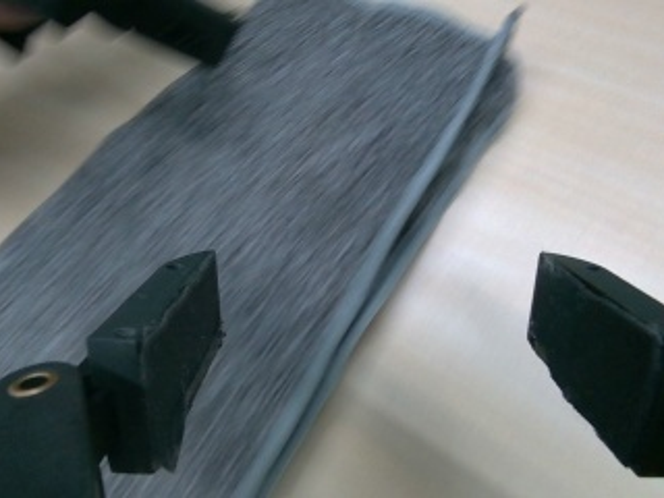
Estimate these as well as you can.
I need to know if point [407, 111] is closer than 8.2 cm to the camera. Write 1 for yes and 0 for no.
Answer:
0
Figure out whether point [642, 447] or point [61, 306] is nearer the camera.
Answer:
point [642, 447]
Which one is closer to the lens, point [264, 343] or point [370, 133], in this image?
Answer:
point [264, 343]
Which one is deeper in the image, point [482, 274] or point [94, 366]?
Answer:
point [482, 274]
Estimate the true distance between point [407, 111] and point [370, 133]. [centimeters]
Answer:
2.0 cm
